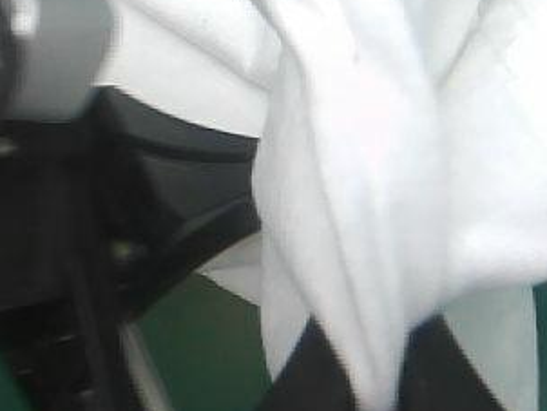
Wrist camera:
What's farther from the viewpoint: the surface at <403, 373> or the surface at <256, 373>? The surface at <256, 373>.
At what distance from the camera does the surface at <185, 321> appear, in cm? Approximately 33.9 centimetres.
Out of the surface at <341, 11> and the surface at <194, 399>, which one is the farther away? The surface at <194, 399>.
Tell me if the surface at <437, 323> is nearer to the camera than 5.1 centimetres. Nope.
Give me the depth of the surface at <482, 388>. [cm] Approximately 9.5 centimetres.
